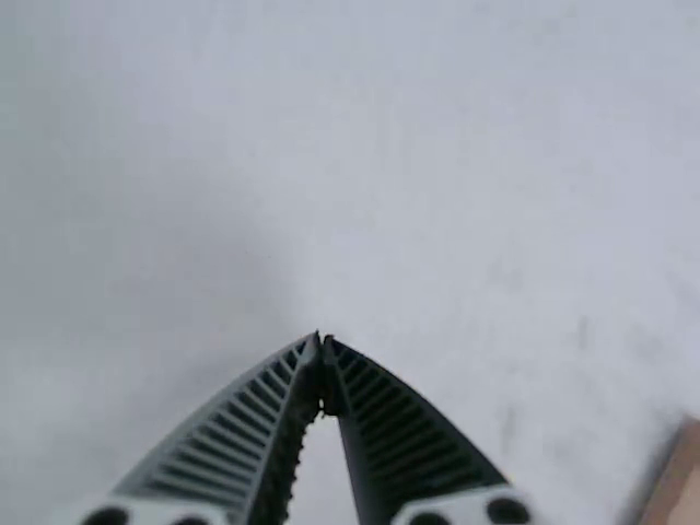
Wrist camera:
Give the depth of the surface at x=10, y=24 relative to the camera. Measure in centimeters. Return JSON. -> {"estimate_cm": 12.5}
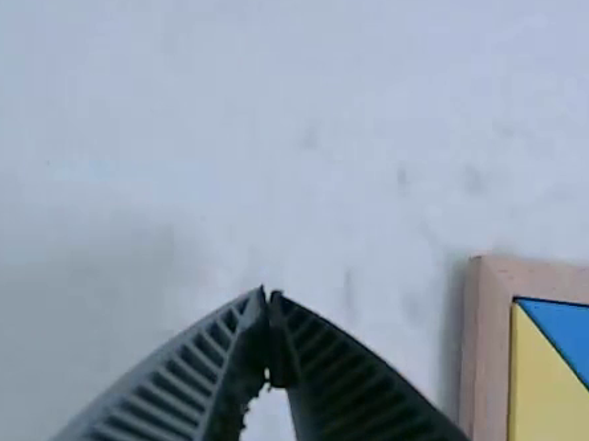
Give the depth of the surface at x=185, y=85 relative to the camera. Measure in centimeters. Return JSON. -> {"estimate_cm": 17.1}
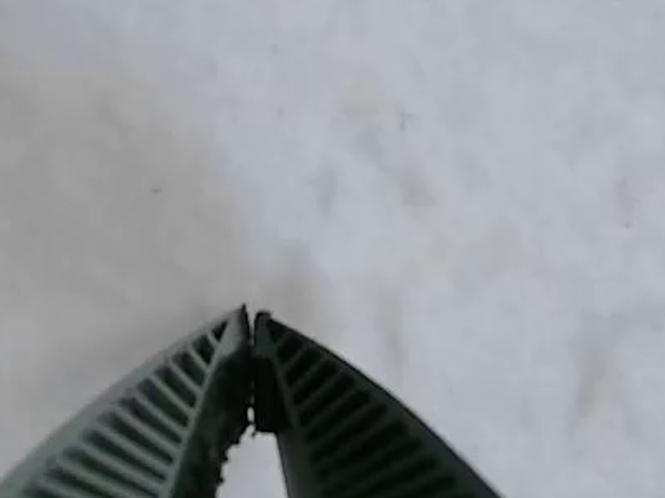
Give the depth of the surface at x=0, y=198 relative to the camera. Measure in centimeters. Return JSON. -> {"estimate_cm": 12.0}
